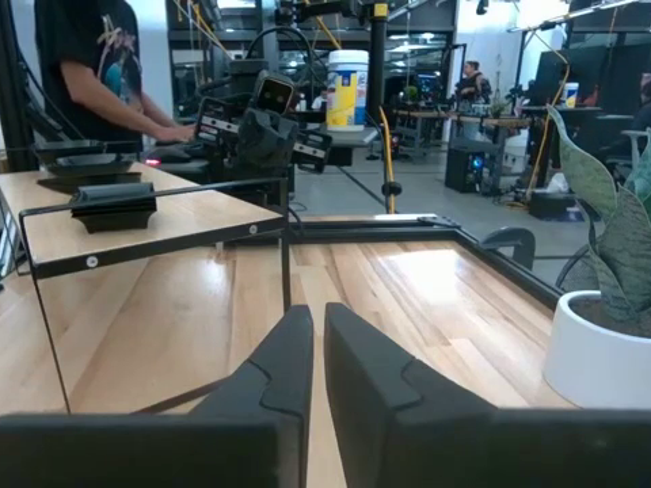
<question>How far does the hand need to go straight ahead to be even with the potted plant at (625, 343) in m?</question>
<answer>The forward offset of the potted plant at (625, 343) from the gripper's fingertips along the gripper's axis is 0.189 metres.</answer>
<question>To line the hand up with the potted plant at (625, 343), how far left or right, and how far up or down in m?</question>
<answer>Centering the claw on the potted plant at (625, 343) means moving it 0.254 metres right and 0.129 metres down.</answer>
